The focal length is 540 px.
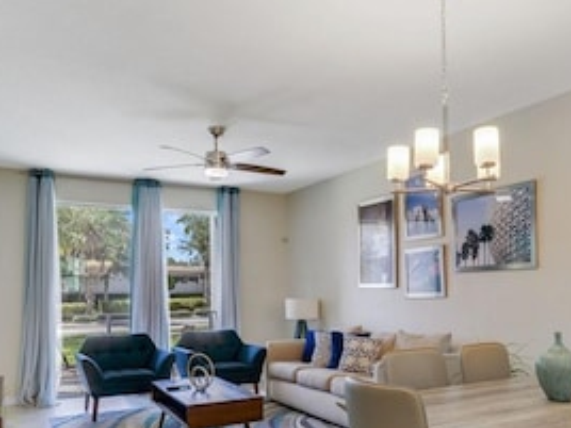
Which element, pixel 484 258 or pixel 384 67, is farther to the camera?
pixel 484 258

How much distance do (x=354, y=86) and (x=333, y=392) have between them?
8.83 feet

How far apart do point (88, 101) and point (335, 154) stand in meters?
2.57

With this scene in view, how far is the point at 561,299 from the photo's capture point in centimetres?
398

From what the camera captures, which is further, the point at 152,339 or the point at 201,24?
the point at 152,339

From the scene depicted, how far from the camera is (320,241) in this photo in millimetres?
7346

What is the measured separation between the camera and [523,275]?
4332 millimetres

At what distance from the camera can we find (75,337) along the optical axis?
6.98m

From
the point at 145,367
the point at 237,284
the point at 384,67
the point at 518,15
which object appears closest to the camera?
the point at 518,15

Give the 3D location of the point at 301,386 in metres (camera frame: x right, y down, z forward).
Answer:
(0.18, 1.82, 5.42)

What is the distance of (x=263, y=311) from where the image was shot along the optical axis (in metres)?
7.91

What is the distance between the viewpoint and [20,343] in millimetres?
6521

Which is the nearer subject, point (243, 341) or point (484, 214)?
point (484, 214)

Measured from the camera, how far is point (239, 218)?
25.9ft

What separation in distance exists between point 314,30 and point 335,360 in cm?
361

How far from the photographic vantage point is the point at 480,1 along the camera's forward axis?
292cm

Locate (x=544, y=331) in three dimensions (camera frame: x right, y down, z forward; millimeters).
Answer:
(2080, 945, 4078)

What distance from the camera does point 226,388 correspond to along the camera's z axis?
4675 mm

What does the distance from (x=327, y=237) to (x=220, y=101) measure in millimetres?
3189

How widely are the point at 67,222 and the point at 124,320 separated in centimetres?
143

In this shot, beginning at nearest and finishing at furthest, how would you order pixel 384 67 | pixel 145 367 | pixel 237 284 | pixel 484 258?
pixel 384 67 < pixel 484 258 < pixel 145 367 < pixel 237 284

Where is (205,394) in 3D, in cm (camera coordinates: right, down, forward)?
(-65, 152, 436)

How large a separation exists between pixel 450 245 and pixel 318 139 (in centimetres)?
166
